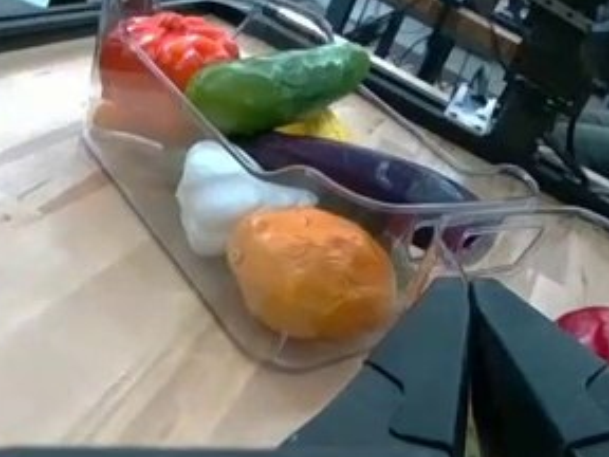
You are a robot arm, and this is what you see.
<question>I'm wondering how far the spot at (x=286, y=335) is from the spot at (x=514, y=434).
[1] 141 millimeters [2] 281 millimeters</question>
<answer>2</answer>
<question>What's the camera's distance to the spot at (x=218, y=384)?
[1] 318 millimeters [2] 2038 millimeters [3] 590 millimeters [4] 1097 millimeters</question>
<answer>1</answer>
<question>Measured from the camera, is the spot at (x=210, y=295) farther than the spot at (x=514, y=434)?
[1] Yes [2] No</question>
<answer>1</answer>
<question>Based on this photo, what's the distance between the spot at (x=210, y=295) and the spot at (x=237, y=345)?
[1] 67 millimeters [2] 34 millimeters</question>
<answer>2</answer>
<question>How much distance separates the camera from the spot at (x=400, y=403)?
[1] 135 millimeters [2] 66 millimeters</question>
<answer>2</answer>
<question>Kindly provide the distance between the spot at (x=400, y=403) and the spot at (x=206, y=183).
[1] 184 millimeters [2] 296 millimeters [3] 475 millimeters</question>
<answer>2</answer>
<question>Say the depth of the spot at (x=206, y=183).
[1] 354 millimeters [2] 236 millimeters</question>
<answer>1</answer>
